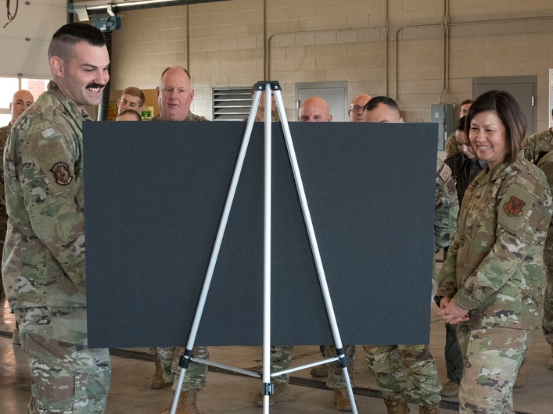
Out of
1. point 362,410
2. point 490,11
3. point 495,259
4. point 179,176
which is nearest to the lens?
point 179,176

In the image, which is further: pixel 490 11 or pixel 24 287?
pixel 490 11

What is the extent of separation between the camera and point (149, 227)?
8.36 feet

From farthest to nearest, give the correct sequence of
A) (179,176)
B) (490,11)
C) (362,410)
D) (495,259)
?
(490,11)
(362,410)
(495,259)
(179,176)

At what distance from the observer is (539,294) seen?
3.32m

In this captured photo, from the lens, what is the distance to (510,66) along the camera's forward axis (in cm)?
1260

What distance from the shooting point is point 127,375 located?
5838 millimetres

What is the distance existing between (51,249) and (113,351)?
4.03m

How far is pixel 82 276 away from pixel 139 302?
0.29 metres

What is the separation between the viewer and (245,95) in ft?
50.6

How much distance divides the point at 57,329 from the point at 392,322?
1075 mm

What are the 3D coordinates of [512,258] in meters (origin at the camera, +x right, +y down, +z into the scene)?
(0.86, 0.19, 3.20)

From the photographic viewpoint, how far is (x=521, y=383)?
5.48 meters

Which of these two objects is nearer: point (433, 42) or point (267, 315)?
point (267, 315)

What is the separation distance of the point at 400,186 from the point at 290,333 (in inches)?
21.6

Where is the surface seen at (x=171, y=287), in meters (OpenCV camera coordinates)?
(-0.31, 0.24, 2.59)

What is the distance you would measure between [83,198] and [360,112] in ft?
13.1

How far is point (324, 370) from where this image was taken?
19.1 feet

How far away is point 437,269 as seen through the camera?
8.79 metres

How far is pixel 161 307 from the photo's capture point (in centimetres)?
260

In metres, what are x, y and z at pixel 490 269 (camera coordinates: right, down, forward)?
(0.77, 0.22, 3.19)

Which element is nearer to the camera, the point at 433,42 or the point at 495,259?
the point at 495,259

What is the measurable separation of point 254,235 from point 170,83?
7.45ft
